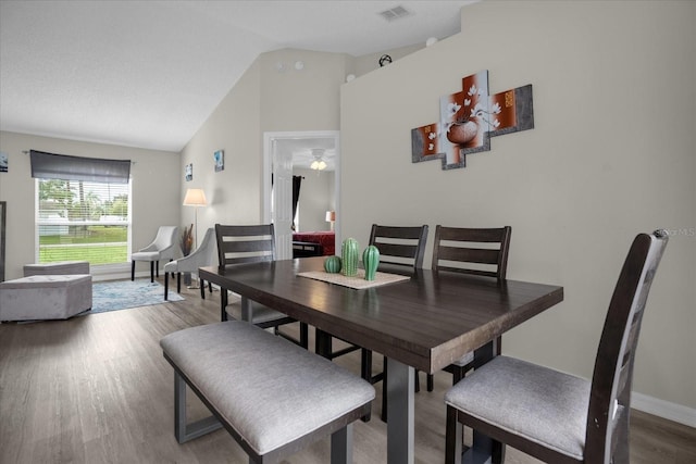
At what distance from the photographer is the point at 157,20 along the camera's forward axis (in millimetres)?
3277

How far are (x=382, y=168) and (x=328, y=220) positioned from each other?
5409 millimetres

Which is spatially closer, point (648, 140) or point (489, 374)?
point (489, 374)

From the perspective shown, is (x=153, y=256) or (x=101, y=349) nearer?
(x=101, y=349)

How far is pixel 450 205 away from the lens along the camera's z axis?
2.59 metres

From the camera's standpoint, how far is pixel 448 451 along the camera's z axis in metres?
1.11

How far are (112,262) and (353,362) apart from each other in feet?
17.6

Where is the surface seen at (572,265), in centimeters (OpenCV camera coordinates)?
(134, 20, 202)

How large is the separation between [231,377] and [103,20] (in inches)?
150

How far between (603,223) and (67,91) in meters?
5.62

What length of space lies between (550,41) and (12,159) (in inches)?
266

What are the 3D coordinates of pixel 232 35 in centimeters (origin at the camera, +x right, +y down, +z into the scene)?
(-123, -210, 359)

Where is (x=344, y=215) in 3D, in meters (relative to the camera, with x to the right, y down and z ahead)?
(-0.04, -0.17, 3.50)

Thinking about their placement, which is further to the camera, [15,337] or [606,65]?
[15,337]

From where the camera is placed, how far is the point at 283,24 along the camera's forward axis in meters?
3.31

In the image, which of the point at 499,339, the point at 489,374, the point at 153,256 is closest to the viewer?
the point at 489,374

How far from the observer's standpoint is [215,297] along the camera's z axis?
4402mm

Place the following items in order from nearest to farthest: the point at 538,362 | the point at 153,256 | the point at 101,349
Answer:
the point at 538,362
the point at 101,349
the point at 153,256

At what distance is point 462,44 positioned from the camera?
98.4 inches

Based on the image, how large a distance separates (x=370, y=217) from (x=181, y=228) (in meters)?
4.48

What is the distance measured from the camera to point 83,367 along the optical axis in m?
2.31

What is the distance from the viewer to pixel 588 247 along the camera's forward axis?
6.40 feet

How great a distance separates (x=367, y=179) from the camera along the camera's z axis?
127 inches
